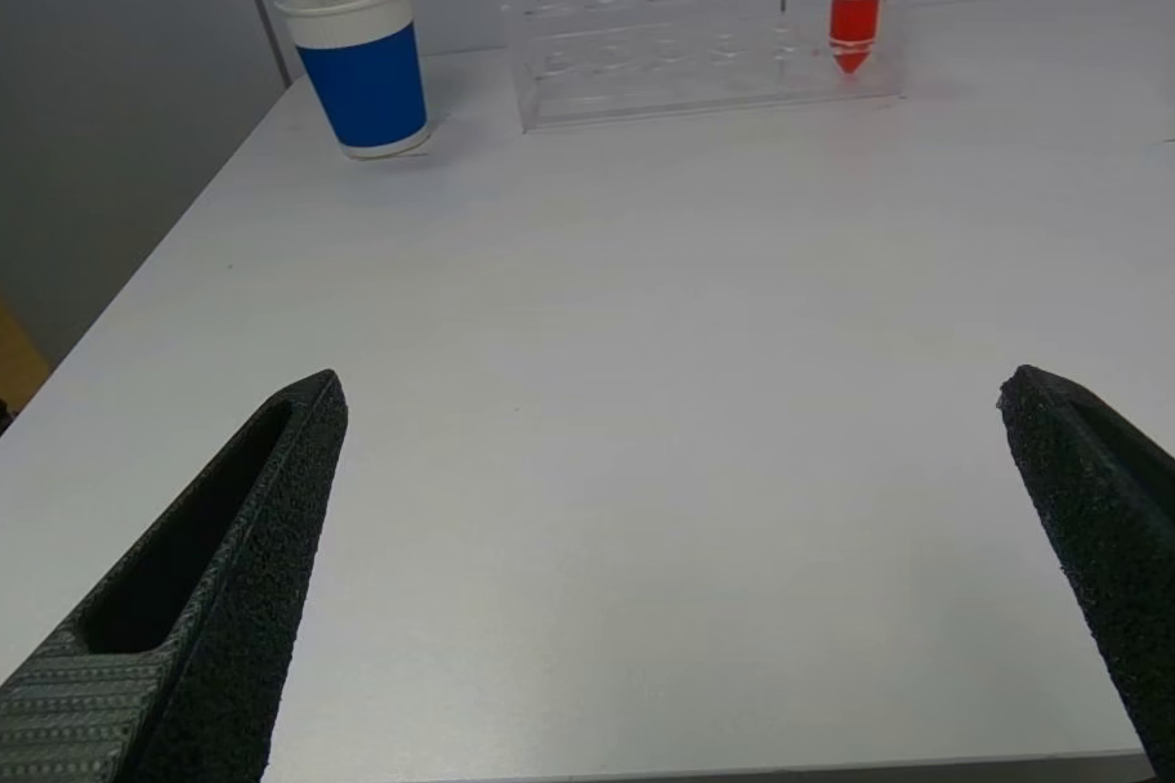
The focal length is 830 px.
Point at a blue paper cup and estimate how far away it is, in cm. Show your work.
Location: (347, 9)
Edge pixels: (307, 72), (417, 58)
Size in the image = √((417 − 307)² + (72 − 58)²) = 111 px
Actual size ≈ 6.4 cm
Distance = focal length × actual size / size in the image = 830 × 6.4 / 111 = 47.9 cm
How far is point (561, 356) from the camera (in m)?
0.345
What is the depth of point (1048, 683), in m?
0.217
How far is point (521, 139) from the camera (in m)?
0.511
